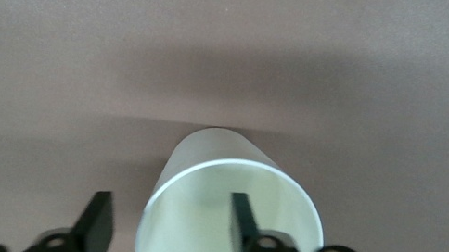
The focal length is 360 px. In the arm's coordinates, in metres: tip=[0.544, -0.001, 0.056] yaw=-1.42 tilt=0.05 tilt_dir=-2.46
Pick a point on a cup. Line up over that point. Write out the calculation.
Cup: pixel (183, 245)
Going straight down, the gripper lands at: (174, 173)
Error right in the image ≈ 0.005 m
Error up in the image ≈ -0.025 m
Image right, in the arm's axes = (cos(yaw), sin(yaw)) = (cos(-1.42), sin(-1.42)) = (0.150, -0.989)
Image up, in the arm's axes = (-sin(yaw), cos(yaw)) = (0.989, 0.150)
Move = error right × image right + error up × image up = 0.005 × (0.150, -0.989) + (-0.025) × (0.989, 0.150) = (-0.024, -0.009) m
Goal = tip + move = (0.544, -0.001) + (-0.024, -0.009) = (0.520, -0.010) m
Distance to move = √((-0.024)² + (-0.009)²) = 0.026 m
Lined up already (within 0.02 m)? 0.026 ≥ 0.02, so no
